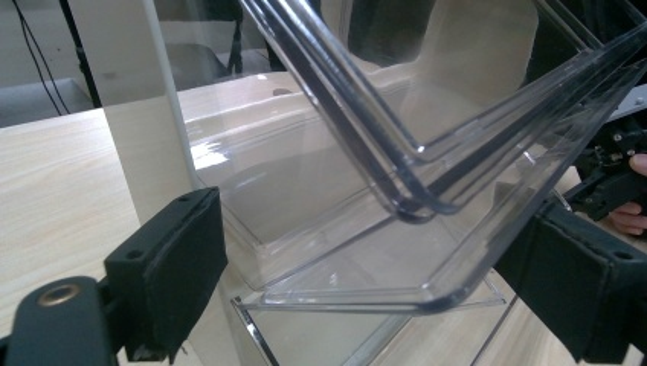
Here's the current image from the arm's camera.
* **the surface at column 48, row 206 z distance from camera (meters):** 0.291
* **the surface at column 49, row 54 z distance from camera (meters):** 1.237
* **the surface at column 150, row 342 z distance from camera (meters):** 0.064
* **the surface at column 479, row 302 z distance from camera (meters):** 0.259
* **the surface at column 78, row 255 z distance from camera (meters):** 0.258
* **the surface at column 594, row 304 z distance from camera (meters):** 0.063
